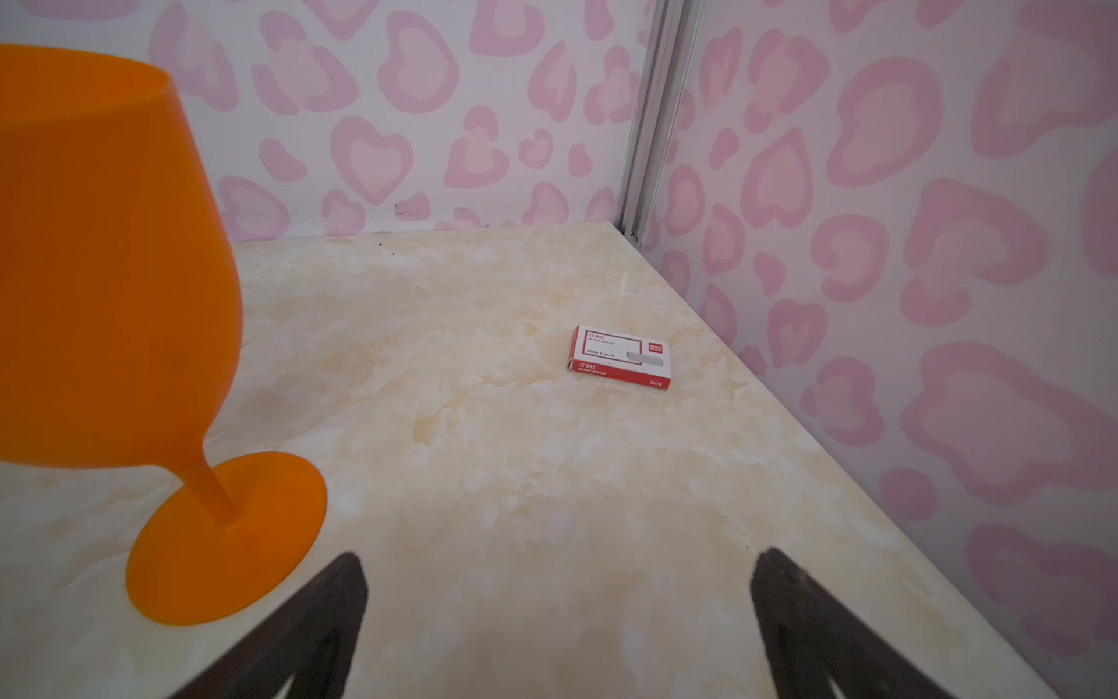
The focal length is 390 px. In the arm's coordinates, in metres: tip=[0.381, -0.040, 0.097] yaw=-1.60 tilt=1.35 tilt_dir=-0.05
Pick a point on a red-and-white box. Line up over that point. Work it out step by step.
Red-and-white box: pixel (615, 355)
Going straight down, the gripper lands at: (533, 681)
Gap right in the image ≈ 0.052 m
Gap up in the image ≈ 0.172 m
Image right, in the arm's axes = (cos(yaw), sin(yaw)) = (cos(-1.60), sin(-1.60)) = (-0.029, -1.000)
Image up, in the arm's axes = (-sin(yaw), cos(yaw)) = (1.000, -0.029)
Move = gap right × image right + gap up × image up = 0.052 × (-0.029, -1.000) + 0.172 × (1.000, -0.029) = (0.170, -0.057) m
Target = tip + move = (0.381, -0.040) + (0.170, -0.057) = (0.551, -0.097) m
Length of the move = √(0.170² + (-0.057)²) = 0.179 m
Already lined up (within 0.02 m)? 0.179 ≥ 0.02, so no
